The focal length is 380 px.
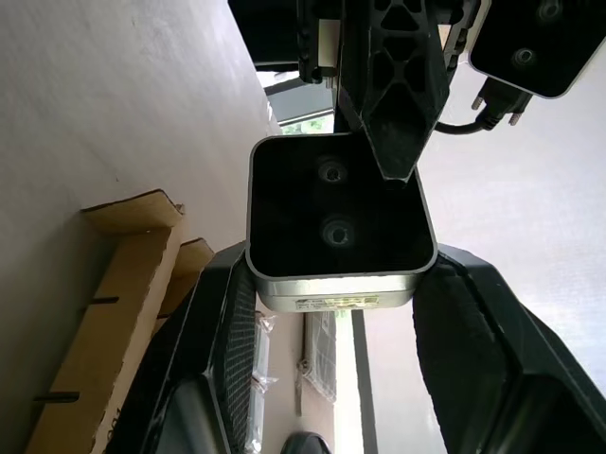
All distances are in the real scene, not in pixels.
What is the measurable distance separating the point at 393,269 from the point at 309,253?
0.065 feet

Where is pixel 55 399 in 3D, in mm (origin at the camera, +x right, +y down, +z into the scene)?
(-102, 73, 155)

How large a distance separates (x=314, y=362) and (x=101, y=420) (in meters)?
0.370

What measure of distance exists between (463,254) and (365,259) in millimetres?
23

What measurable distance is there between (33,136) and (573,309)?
33.54 inches

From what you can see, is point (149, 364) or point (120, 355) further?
point (120, 355)

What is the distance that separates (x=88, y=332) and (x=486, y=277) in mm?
171

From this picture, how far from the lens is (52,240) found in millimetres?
177

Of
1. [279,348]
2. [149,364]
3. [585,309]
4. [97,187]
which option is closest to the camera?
[149,364]

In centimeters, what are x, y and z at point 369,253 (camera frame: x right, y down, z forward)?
(1.7, 0.7, 8.9)

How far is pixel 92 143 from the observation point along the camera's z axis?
213 mm

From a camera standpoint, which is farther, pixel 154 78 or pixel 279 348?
pixel 279 348

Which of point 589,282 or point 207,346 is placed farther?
point 589,282

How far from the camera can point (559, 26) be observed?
0.417 ft

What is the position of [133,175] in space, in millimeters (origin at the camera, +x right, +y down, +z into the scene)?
(-107, -32, 241)

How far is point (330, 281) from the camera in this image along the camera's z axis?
0.285 ft

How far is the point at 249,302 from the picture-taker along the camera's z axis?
0.298 ft

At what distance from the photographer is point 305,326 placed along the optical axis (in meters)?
0.521

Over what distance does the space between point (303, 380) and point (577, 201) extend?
0.667m

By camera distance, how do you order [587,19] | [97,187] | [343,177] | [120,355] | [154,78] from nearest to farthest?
[343,177], [587,19], [120,355], [97,187], [154,78]

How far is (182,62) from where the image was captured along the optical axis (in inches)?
13.35

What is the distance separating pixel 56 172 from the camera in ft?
0.609

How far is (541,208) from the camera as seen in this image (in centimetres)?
76.9
